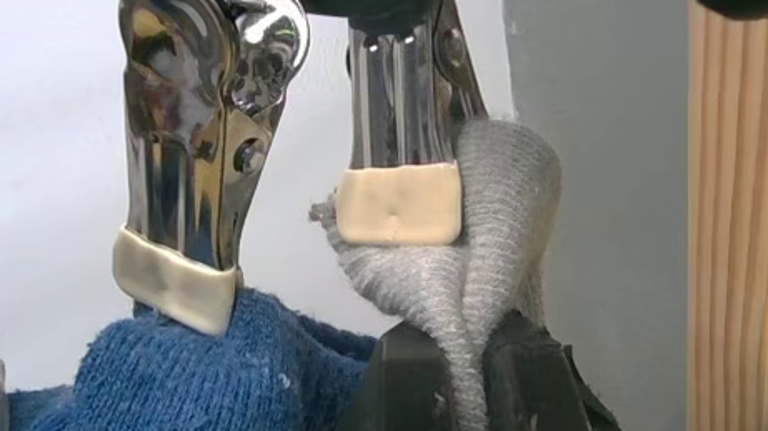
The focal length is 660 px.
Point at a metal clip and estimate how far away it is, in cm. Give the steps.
Position in the image: (417, 94)
Edges: (404, 244), (422, 15)
Apparent size = sqrt((422 - 404)^2 + (244 - 15)^2) = 230 px
True size ≈ 3.5 cm
Distance = focal length * true size / apparent size = 660 * 3.5 / 230 = 10.0 cm
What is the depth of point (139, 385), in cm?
9.3
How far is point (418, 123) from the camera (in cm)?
10.2
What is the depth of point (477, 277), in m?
0.092
